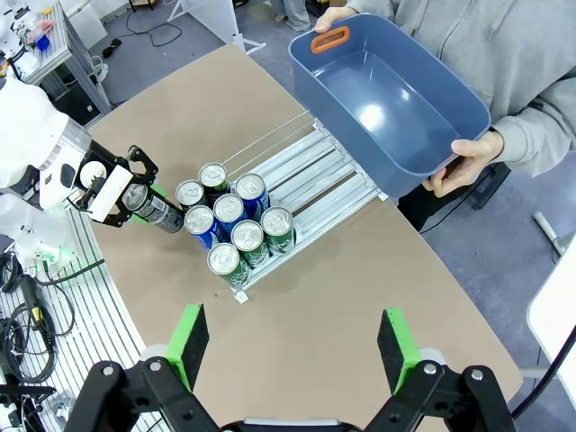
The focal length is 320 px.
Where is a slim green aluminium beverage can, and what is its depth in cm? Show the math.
Position in the image: (276, 222)
Endpoints: (266, 234), (292, 224)
Apparent span = √((292 - 266)² + (234 - 224)²) = 28 px
Physical span ≈ 4.4 cm
Depth = focal length · physical span / apparent span = 320 · 4.4 / 28 = 50.3 cm
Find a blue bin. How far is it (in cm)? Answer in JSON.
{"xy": [387, 98], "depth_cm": 51.0}
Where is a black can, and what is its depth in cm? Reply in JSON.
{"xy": [140, 198], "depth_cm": 49.2}
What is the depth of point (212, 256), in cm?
50.3
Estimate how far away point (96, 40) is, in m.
2.206
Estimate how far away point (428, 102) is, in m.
0.493
